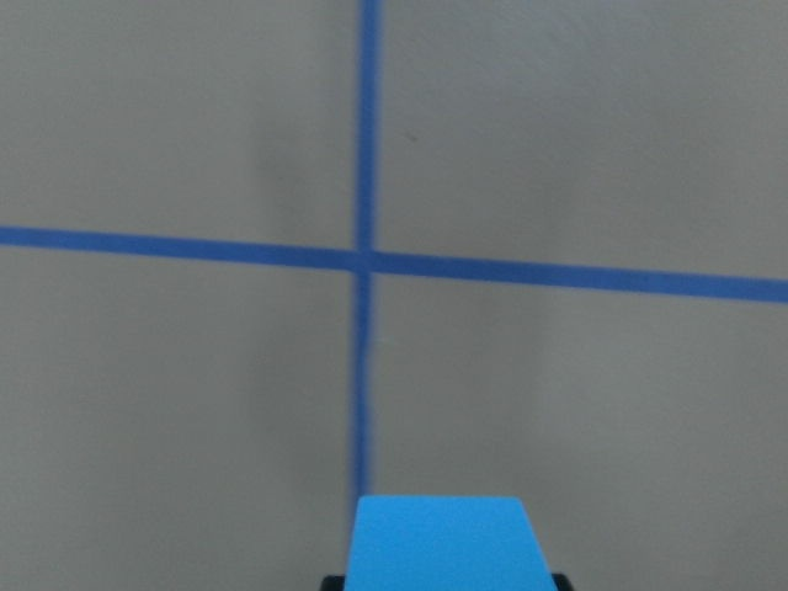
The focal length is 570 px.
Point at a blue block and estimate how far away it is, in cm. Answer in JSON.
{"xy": [414, 542], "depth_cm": 14.1}
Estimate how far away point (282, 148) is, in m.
0.27
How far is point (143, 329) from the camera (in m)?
0.29
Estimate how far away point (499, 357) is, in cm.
26.4
